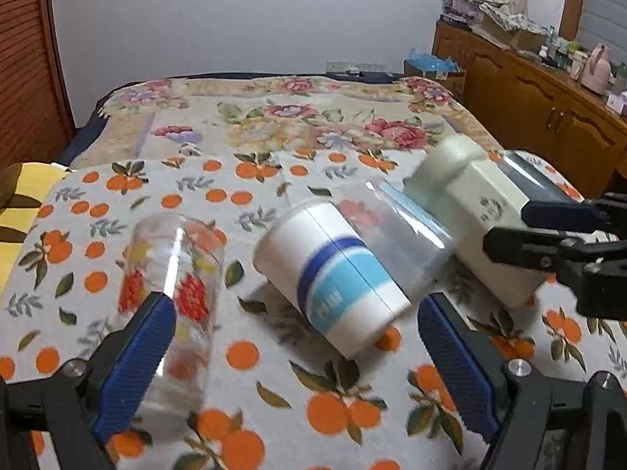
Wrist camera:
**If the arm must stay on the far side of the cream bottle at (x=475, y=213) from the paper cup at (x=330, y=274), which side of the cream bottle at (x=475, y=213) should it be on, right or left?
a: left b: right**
b

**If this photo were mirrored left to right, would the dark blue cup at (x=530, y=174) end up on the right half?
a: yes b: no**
b

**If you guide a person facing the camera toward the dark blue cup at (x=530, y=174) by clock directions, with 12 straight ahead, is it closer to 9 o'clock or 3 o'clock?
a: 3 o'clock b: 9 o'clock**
b

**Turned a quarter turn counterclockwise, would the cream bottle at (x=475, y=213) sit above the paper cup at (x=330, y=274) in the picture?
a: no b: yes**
b

